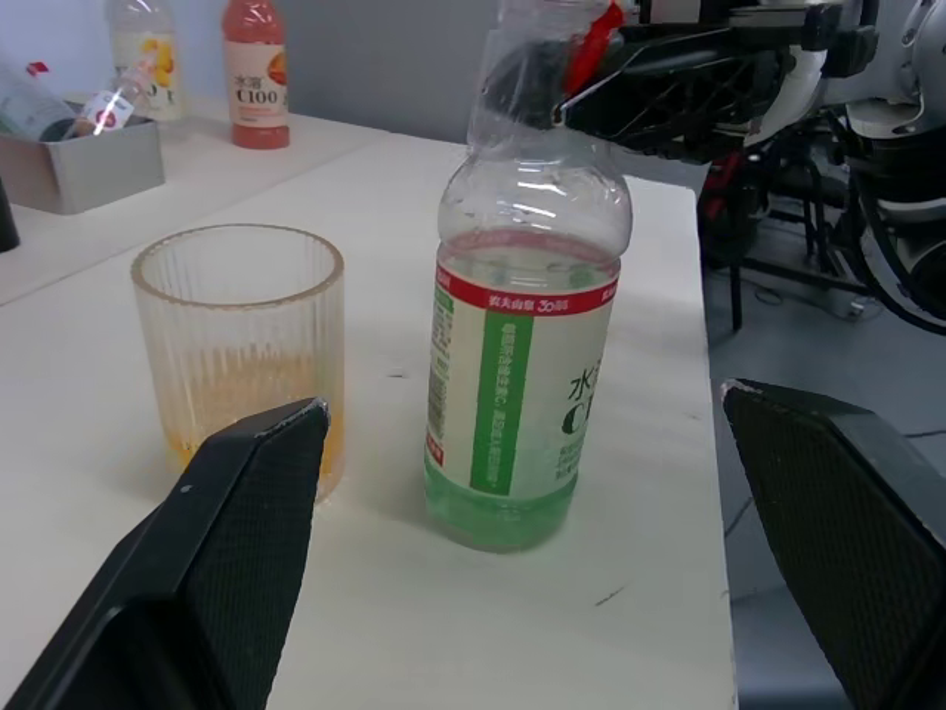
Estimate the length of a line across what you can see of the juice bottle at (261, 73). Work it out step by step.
Real size ≈ 5.9 cm
Edges: (227, 76), (285, 72)
Size in the image = √((285 − 227)² + (76 − 72)²) = 58 px
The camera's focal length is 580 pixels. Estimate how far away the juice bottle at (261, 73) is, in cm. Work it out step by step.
Depth = focal length × real size / size in the image = 580 × 5.9 / 58 = 59.0 cm
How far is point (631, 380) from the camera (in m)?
0.330
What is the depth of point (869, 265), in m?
0.344
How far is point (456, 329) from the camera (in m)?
0.185
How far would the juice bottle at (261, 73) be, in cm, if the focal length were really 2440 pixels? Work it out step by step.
Depth = focal length × real size / size in the image = 2440 × 5.9 / 58 = 248.2 cm
